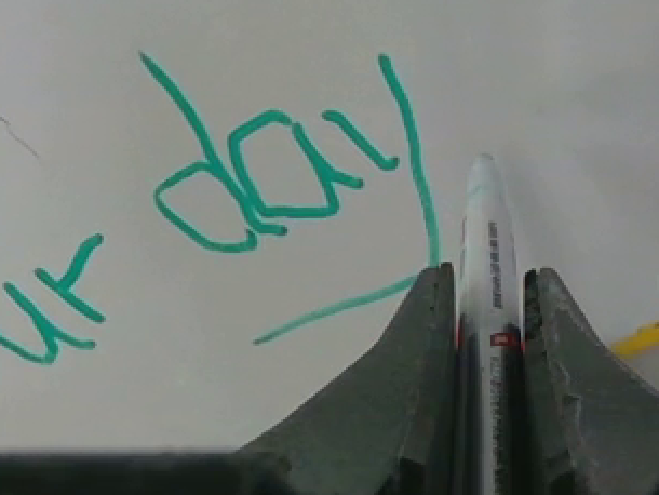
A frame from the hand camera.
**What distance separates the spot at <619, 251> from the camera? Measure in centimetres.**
24.3 cm

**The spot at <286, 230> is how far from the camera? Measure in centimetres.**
25.8 cm

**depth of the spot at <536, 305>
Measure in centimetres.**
12.4 cm

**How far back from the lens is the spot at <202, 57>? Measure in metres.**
0.239 m

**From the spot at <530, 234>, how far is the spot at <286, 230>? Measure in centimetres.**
6.6 cm

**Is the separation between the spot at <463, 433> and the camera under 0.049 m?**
no

